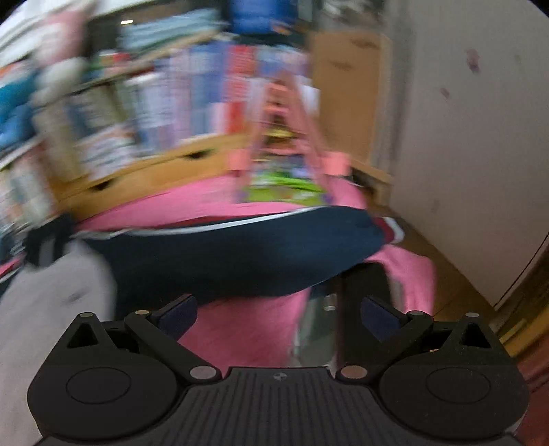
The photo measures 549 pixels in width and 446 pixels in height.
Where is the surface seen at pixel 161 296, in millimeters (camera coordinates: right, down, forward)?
(-169, 93, 347)

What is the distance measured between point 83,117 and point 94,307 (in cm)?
42.7

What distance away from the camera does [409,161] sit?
40.0cm

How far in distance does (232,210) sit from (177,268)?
0.162 m

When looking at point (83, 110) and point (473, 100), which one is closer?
point (473, 100)

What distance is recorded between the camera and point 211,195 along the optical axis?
541 millimetres

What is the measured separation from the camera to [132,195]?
0.543 metres

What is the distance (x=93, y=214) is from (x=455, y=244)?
0.738 meters

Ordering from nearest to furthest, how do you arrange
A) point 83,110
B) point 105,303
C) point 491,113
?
point 491,113 < point 105,303 < point 83,110

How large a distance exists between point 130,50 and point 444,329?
676mm

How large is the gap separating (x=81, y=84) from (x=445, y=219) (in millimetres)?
776

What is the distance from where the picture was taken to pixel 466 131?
28.2 cm

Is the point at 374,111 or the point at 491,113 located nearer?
the point at 491,113

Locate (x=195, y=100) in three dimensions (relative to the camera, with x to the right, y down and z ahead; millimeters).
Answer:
(-184, -290, 517)

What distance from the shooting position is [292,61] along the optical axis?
0.487 meters

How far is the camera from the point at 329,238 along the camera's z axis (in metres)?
0.395

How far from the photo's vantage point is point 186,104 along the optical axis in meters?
0.513

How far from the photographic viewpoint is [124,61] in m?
0.422

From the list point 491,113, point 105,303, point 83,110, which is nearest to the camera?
point 491,113

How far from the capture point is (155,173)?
54.3cm

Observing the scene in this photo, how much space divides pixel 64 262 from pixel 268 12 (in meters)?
0.672

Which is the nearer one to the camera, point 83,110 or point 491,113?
point 491,113

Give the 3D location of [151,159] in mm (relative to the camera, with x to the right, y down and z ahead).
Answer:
(-282, -161, 524)
